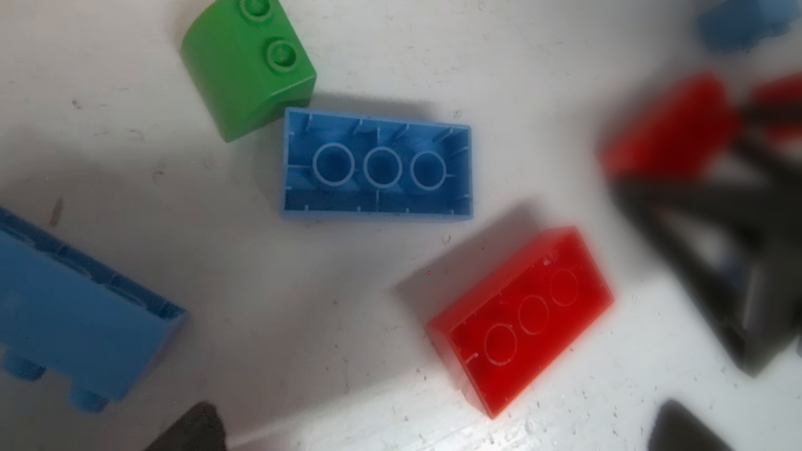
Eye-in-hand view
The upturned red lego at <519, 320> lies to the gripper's right.
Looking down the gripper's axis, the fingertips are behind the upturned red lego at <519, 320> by 5.6 cm.
